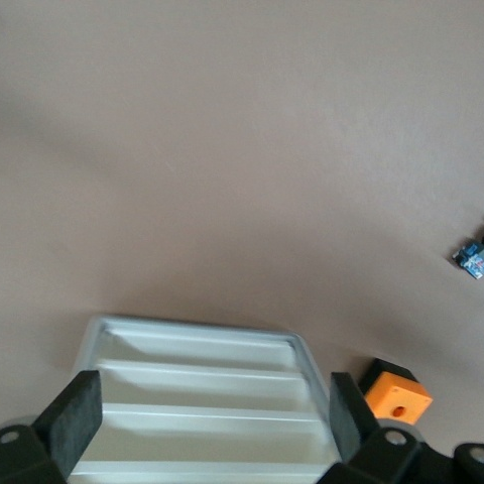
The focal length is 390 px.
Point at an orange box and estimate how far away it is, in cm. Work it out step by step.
Location: (396, 397)
Edge pixels: (369, 390), (424, 410)
Apparent size = √((424 − 369)² + (410 − 390)²) = 59 px
True size ≈ 8.1 cm
Depth = focal length × true size ÷ apparent size = 390 × 8.1 ÷ 59 = 53.5 cm
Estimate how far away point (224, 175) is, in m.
0.474
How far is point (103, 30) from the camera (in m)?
0.403
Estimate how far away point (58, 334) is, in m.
0.532
